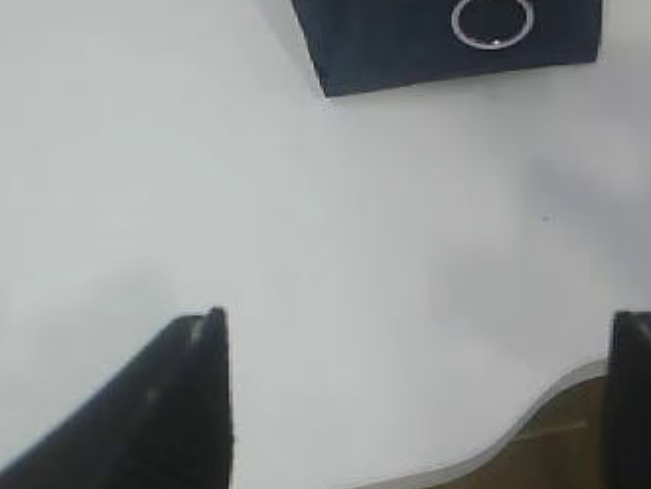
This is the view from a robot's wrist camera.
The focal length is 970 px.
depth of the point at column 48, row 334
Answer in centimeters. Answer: 32.5
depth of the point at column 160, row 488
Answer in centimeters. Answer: 10.9
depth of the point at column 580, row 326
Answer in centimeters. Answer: 32.3
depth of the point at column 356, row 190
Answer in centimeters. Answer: 35.1
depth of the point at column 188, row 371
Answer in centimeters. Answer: 11.8
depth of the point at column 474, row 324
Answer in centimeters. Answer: 32.4
